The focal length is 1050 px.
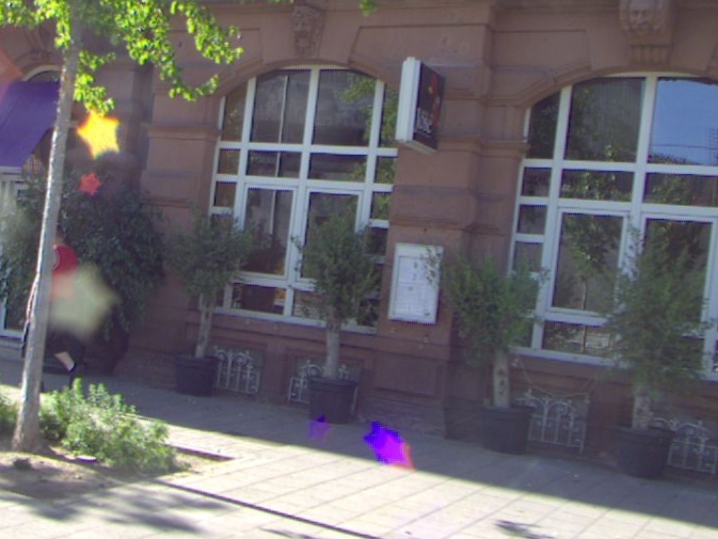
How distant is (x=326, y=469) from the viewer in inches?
330

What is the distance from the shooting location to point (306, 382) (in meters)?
11.8

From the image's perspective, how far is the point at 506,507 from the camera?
25.6 feet

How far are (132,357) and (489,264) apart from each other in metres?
4.64

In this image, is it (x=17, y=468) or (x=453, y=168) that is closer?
(x=17, y=468)

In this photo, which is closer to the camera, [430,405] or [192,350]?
[430,405]

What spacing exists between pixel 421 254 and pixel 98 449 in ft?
14.9

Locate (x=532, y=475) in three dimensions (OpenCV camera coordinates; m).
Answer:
(1.48, 1.73, 9.44)

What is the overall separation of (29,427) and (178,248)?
4.59 m

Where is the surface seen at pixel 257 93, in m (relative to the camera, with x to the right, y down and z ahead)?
(-1.45, -2.38, 14.87)

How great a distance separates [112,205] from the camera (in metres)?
12.2

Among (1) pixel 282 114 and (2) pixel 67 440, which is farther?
(1) pixel 282 114

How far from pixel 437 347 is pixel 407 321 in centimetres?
41

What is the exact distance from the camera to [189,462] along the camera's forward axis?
27.3 feet

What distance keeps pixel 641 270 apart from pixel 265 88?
677 centimetres

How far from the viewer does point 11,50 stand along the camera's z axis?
13.7m

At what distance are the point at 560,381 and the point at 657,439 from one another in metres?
1.29

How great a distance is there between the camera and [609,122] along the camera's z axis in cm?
1605

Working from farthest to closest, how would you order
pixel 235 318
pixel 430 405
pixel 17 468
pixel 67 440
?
pixel 235 318
pixel 430 405
pixel 67 440
pixel 17 468

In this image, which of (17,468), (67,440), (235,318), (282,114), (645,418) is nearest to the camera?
(17,468)

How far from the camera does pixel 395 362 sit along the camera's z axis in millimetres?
11271

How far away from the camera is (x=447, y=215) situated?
11.1 meters

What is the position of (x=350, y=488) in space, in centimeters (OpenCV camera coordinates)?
(-8, 154, 774)
